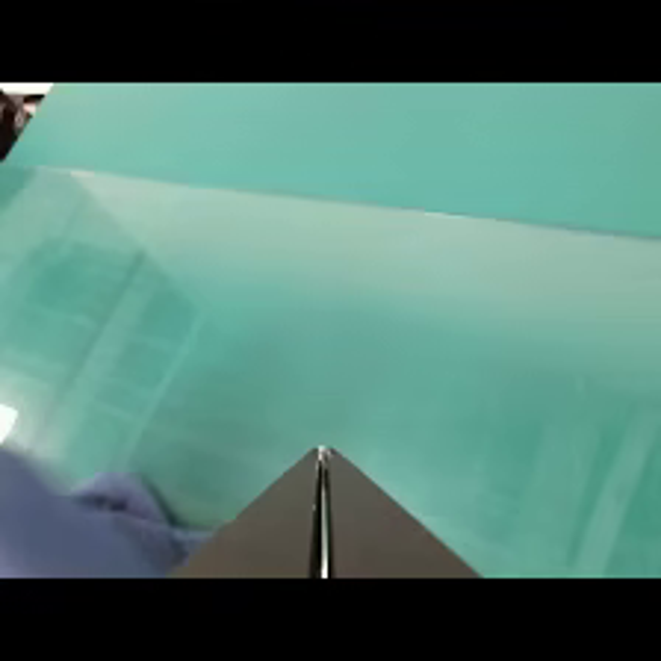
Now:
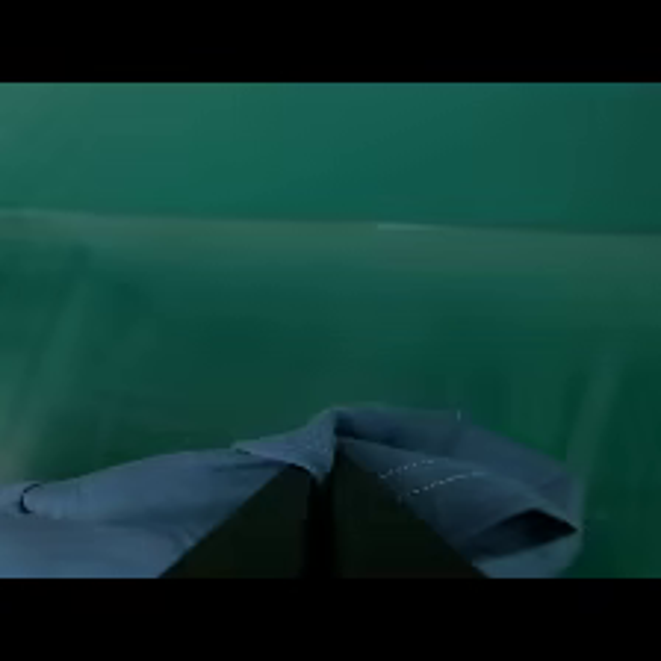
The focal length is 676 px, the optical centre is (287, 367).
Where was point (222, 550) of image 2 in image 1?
on the gripper
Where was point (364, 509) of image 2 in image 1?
on the gripper
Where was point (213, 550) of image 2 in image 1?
on the gripper
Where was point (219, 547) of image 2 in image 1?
on the gripper
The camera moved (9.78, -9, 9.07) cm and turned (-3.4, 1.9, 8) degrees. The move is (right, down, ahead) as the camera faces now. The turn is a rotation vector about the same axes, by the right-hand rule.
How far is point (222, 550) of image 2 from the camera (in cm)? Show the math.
Same point in image 1: it moves with the camera, so can't triangulate
Estimated depth ~ 11.2 cm
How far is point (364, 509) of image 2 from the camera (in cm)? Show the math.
Same point in image 1: it moves with the camera, so can't triangulate
Estimated depth ~ 13.2 cm
